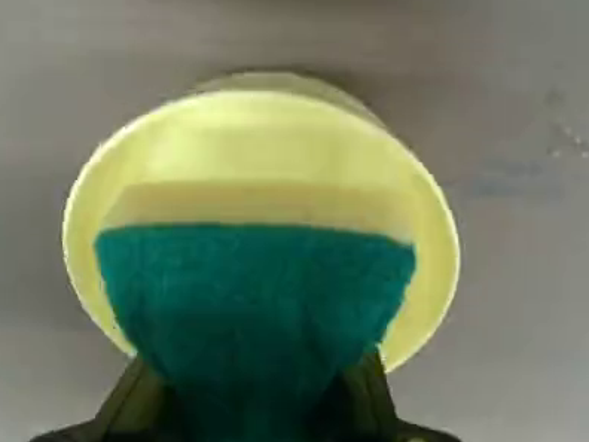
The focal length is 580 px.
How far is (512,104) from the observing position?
0.186 m

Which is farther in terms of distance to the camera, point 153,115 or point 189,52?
point 189,52

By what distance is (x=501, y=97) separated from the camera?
0.606 ft

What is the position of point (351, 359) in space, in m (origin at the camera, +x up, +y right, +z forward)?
(-0.030, 0.012, 0.126)

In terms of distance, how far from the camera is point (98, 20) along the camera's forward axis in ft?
0.568

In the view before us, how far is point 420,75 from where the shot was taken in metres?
0.181

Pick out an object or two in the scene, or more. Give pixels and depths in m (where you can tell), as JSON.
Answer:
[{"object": "yellow bowl", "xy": [264, 148]}, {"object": "sponge", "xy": [255, 305], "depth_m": 0.120}]

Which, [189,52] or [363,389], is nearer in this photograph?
[363,389]

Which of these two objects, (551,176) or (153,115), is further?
(551,176)

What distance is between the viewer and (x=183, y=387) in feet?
0.402

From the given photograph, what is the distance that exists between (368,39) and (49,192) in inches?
4.99

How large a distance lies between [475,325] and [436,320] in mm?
76

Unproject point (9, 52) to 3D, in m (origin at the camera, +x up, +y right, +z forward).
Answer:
(0.054, -0.091, 0.180)

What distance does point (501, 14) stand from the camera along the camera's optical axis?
0.169 metres

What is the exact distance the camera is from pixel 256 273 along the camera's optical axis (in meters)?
0.120

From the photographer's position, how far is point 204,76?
0.183 m

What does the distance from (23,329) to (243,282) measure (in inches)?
6.91

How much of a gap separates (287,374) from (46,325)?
16.8 cm
